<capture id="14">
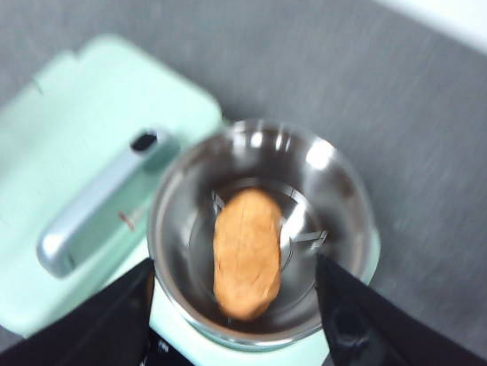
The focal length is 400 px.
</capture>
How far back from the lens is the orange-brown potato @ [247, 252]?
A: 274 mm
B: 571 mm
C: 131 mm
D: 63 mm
A: 274 mm

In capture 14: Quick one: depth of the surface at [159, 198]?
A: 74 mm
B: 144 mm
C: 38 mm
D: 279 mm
D: 279 mm

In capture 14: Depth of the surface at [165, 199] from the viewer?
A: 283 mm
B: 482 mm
A: 283 mm

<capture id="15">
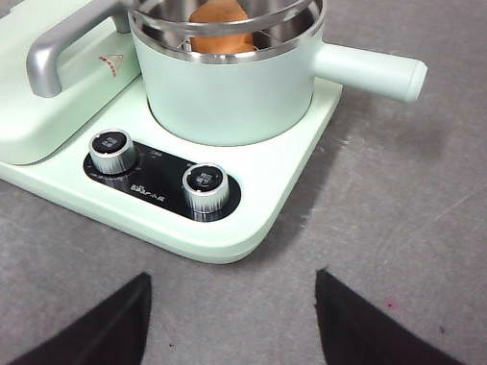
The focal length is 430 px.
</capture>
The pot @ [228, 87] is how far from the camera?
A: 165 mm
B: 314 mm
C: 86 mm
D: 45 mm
B: 314 mm

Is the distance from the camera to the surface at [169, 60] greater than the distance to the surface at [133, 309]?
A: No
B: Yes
B: Yes

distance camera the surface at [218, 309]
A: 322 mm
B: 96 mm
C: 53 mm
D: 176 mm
A: 322 mm

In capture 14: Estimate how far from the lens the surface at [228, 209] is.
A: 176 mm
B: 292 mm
B: 292 mm

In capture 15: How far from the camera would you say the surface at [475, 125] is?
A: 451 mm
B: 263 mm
A: 451 mm

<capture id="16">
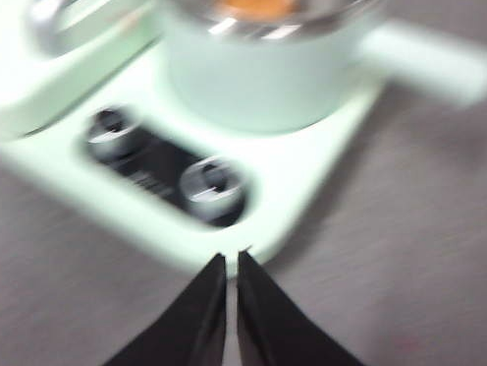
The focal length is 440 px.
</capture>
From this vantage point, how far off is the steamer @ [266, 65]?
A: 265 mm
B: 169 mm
A: 265 mm

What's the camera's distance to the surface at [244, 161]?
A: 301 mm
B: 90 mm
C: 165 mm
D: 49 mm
A: 301 mm

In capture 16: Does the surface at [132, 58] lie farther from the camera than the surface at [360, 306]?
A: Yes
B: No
A: Yes

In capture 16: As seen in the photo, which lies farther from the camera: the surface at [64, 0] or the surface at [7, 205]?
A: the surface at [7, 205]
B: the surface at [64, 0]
A: the surface at [7, 205]

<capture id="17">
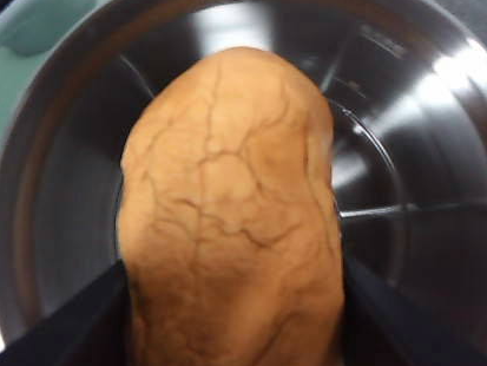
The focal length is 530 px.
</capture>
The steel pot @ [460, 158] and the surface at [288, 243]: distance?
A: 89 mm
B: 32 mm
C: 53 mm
A: 89 mm

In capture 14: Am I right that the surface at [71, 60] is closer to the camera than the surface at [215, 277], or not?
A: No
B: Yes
A: No

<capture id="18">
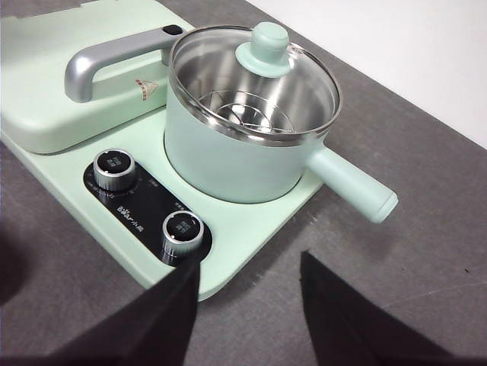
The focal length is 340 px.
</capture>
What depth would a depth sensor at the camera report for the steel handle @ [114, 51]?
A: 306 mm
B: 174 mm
A: 306 mm

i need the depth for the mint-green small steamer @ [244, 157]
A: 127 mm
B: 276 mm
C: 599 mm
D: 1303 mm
B: 276 mm

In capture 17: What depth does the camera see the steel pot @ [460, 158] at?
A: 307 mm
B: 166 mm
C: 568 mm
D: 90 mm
B: 166 mm

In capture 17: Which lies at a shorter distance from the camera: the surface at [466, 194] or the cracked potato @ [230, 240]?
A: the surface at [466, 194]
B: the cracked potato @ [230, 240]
B: the cracked potato @ [230, 240]

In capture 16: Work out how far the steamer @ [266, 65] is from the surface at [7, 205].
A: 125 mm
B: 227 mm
B: 227 mm

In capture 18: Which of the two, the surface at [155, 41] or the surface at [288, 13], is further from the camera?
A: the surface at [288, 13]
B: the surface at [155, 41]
A: the surface at [288, 13]

